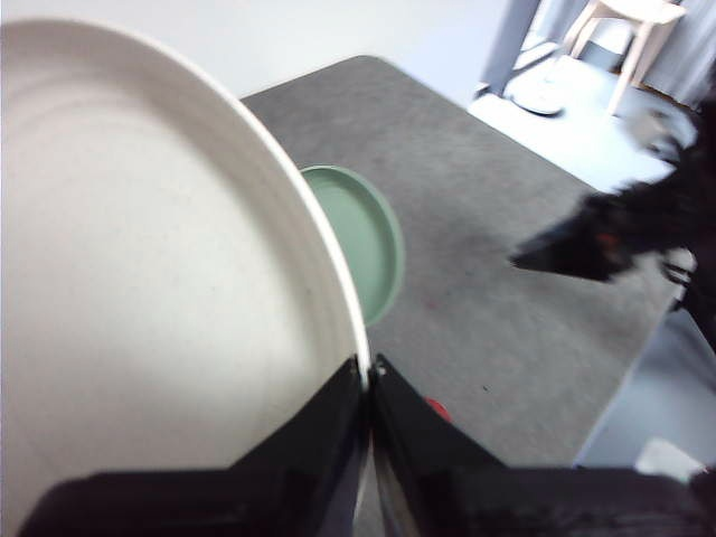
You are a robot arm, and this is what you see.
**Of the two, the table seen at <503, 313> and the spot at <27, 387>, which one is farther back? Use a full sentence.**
Given the table seen at <503, 313> and the spot at <27, 387>, the farther one from the lens is the table seen at <503, 313>.

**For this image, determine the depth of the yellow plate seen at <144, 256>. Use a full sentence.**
From where the picture was taken, the yellow plate seen at <144, 256> is about 6.3 inches away.

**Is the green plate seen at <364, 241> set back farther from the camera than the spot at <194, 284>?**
Yes

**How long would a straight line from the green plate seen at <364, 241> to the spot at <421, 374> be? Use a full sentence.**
The green plate seen at <364, 241> and the spot at <421, 374> sit about 7.2 inches from each other.

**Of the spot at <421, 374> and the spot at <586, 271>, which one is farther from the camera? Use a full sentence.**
As for the spot at <586, 271> and the spot at <421, 374>, the farther away is the spot at <421, 374>.

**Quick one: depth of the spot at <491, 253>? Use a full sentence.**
The distance from the camera to the spot at <491, 253> is 31.0 inches.

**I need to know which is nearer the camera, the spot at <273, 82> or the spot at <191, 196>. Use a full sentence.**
Weighing the spot at <273, 82> against the spot at <191, 196> for camera distance, the nearer is the spot at <191, 196>.

